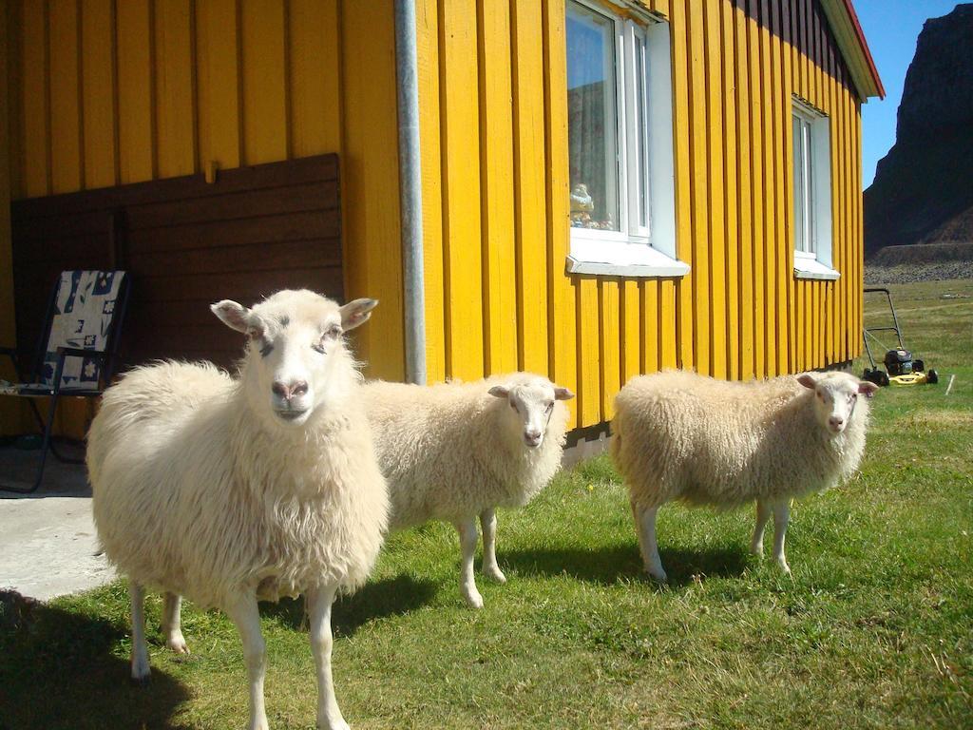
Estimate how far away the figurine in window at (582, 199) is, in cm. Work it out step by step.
Edges: (582, 183), (582, 211)
Actual size ≈ 23.9 cm
Size in pixels = 211 - 183 = 28 px
Focal length ≈ 850 px
Distance from the camera = focal length * actual size / size in pixels = 850 * 23.9 / 28 = 725.5 cm
